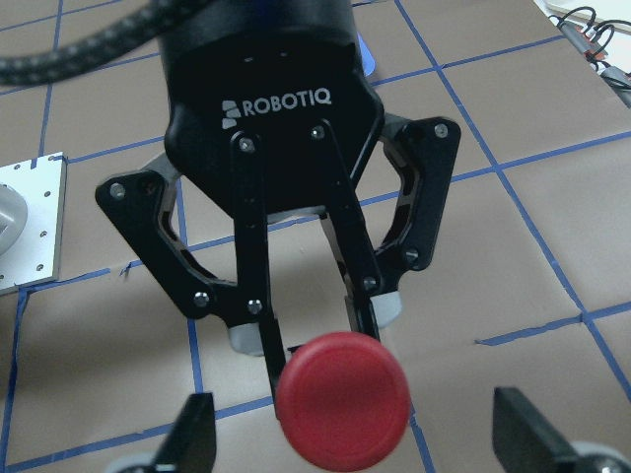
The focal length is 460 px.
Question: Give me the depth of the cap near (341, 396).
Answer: Looks like 13.1 centimetres.

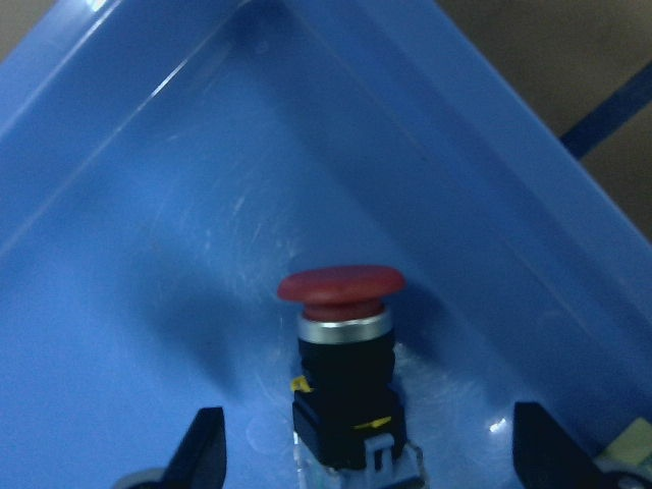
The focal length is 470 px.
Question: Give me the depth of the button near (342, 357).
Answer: Looks like 13.6 centimetres.

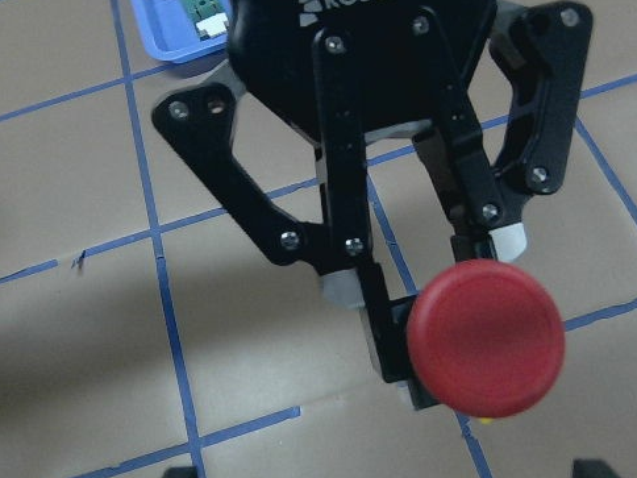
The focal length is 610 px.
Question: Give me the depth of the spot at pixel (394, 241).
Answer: Looks like 63.1 centimetres.

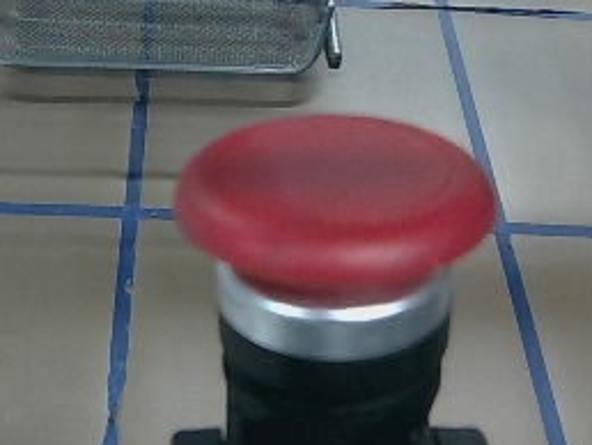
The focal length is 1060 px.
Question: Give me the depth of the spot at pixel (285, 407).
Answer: Looks like 12.8 centimetres.

